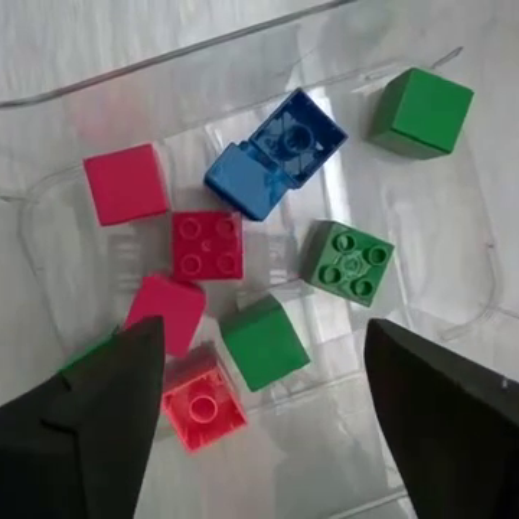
> From the wrist cam's point of view, where is the blue cube relative to the gripper's aim, horizontally and vertically in inches?
right: 0 inches and up: 1 inch
> how far forward along the tool axis is the blue cube relative to the finger tips
In inches, please.
~5 inches
